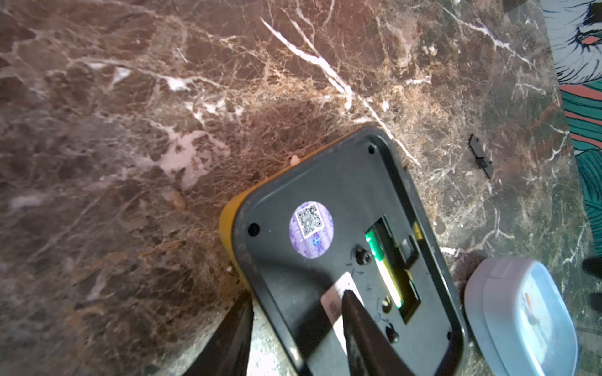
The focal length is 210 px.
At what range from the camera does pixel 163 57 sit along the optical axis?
4.21 inches

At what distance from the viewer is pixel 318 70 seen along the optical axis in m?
0.152

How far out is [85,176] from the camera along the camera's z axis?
3.50 inches

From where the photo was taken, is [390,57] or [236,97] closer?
[236,97]

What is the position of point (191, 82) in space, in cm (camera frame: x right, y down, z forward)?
(-5.5, -5.0, 11.2)

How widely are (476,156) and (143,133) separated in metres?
0.316

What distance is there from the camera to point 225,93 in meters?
0.120

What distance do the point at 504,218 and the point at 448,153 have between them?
13.1cm

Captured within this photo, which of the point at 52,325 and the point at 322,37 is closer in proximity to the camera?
the point at 52,325

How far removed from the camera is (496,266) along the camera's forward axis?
0.201 meters

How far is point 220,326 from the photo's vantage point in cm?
7.3

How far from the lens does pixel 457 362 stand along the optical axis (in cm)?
12.4

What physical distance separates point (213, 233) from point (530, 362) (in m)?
0.253

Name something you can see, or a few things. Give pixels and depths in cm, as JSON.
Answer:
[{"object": "green battery", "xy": [384, 269], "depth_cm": 11.4}]

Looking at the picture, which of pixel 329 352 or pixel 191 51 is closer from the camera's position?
pixel 329 352

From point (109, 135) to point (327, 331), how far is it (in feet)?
0.414

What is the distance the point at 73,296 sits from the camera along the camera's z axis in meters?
0.084

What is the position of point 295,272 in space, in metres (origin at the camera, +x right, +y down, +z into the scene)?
(0.000, 0.035, 0.089)
